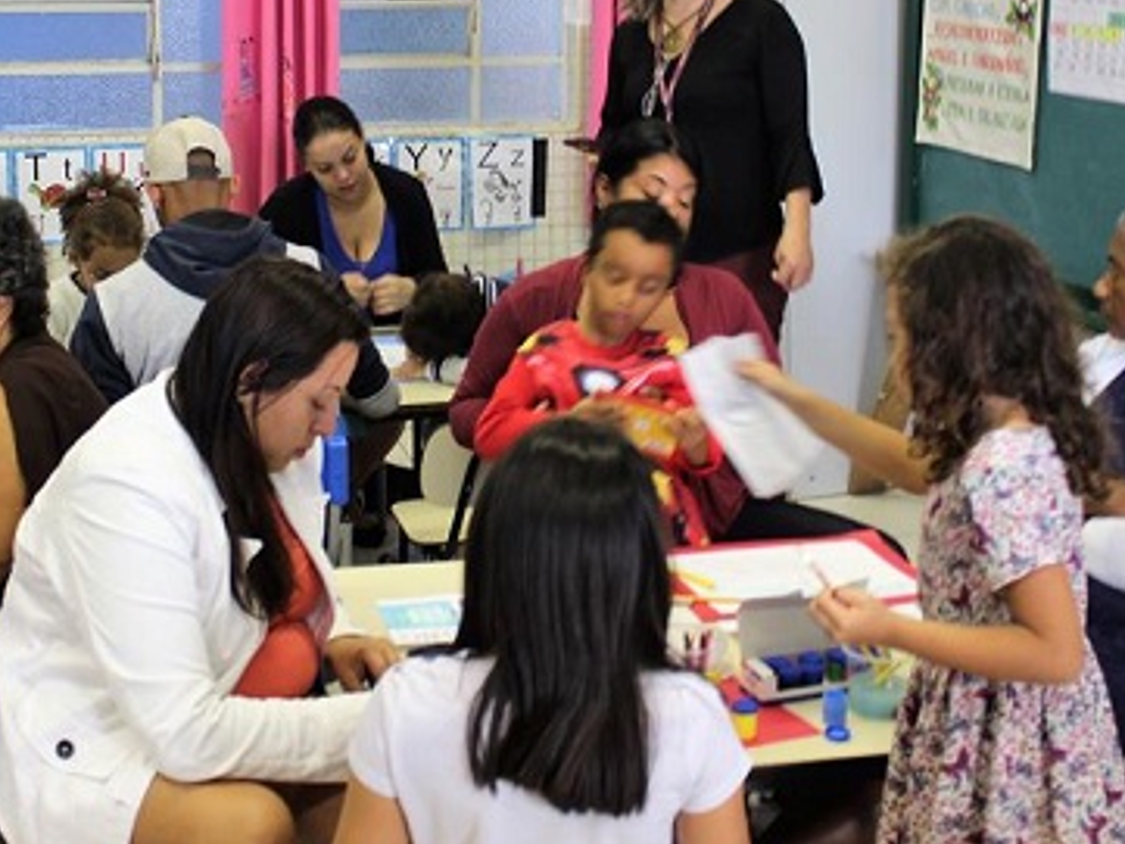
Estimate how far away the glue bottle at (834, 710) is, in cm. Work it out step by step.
Endpoints: (834, 685), (837, 744)
True size ≈ 8.1 cm
Size in the image = sqrt((837 - 834)^2 + (744 - 685)^2) = 59 px
Focal length ≈ 1920 px
Depth = focal length * true size / size in the image = 1920 * 8.1 / 59 = 263.6 cm
